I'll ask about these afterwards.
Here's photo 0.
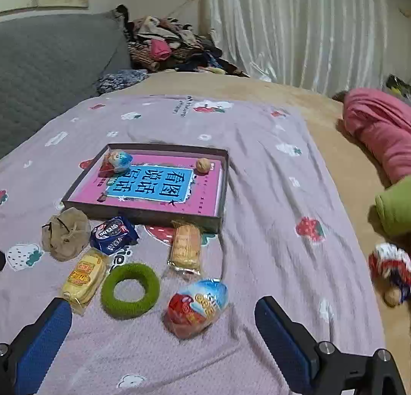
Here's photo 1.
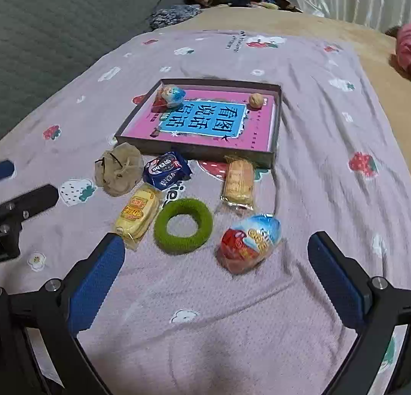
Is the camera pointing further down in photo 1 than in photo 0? yes
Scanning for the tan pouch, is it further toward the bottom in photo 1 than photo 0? no
